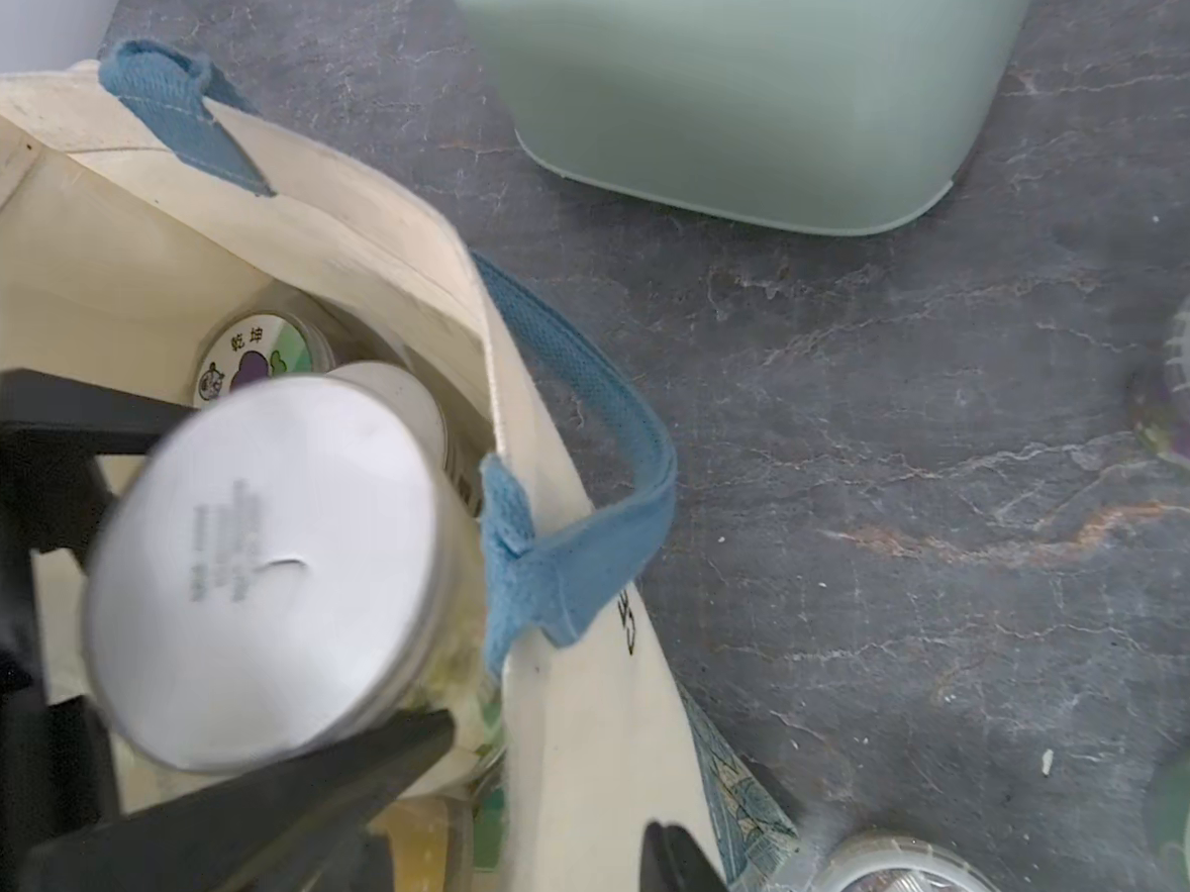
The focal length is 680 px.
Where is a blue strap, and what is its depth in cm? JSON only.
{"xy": [159, 79], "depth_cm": 17.5}
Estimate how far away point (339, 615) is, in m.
0.13
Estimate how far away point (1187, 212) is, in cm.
27.8
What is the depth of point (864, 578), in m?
0.30
